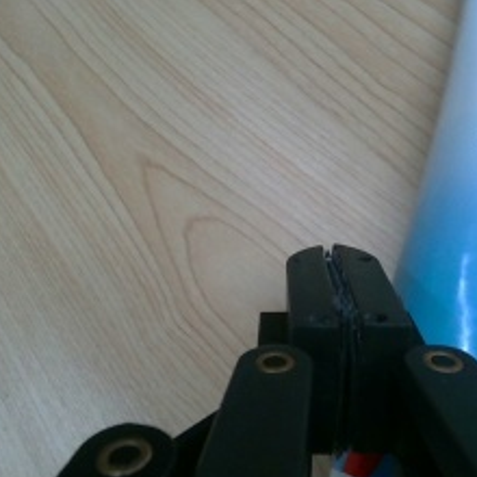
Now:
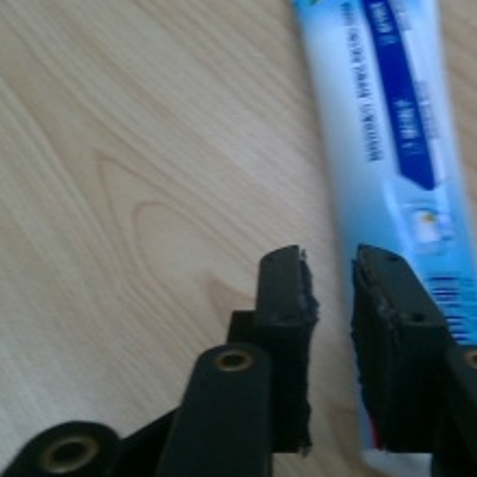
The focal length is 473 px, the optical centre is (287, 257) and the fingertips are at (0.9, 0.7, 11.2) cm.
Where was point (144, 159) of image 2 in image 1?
[196, 166]
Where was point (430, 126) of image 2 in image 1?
out of view
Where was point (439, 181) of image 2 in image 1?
out of view
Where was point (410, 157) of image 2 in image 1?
out of view
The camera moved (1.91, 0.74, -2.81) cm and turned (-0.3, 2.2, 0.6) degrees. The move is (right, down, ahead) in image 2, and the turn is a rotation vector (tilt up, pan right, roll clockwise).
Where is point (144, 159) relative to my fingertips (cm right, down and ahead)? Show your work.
Same point in image 1: (196, 166)
Lens distortion: small
Corrected for the turn = (196, 166) rotated by (0.3, -2.2, -0.6) degrees = (176, 164)
Parallax in x = 176 − 144 = 32 px
Pixels from centre = 176 − 287 = -111 px
Depth = (focal length × move right − pixels from centre × move ahead) / parallax = (473 × 1.91 − (-111) × (-2.81)) / 32 = (903.43 − 311.91) / 32 = 591.52 / 32 = 18.5 cm
Right of the camera = (x − centre x) × depth / focal length = (144 − 287) × 18.5 / 473 = -5.6 cm
Down from the camera = (y − centre y) × depth / focal length = (159 − 257) × 18.5 / 473 = -3.8 cm
Offset = (right, down, depth) − fingertips = (-5.6, -3.8, 18.5) − (0.9, 0.7, 11.2) = (-6.5, -4.5, 7.3) cm
Would the fingertips close on that exact spot? no
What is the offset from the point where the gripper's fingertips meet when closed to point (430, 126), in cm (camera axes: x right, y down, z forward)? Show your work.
Same point in image 1: out of view, so can't triangulate
Depth ≈ 14.2 cm
Right of the camera = (x − centre x) × depth / focal length = (430 − 287) × 14.2 / 473 = 4.3 cm
Down from the camera = (y − centre y) × depth / focal length = (126 − 257) × 14.2 / 473 = -3.9 cm
Offset = (right, down, depth) − fingertips = (4.3, -3.9, 14.2) − (0.9, 0.7, 11.2) = (3.4, -4.6, 3.0) cm
Would the fingertips close on that exact spot? no
